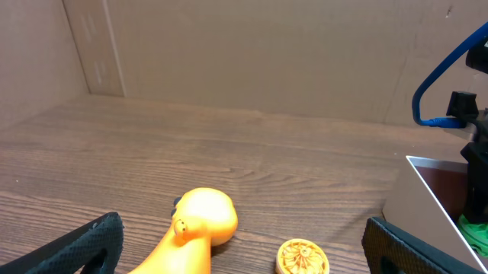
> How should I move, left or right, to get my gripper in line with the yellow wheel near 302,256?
Right
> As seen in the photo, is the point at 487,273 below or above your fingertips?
Below
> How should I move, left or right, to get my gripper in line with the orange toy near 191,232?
Left
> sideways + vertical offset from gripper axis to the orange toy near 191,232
Left by 0.045 m; down by 0.093 m
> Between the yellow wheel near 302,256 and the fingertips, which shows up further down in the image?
The yellow wheel near 302,256
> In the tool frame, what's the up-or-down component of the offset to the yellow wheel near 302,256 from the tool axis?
Down by 0.145 m
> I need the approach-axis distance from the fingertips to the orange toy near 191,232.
0.083 m
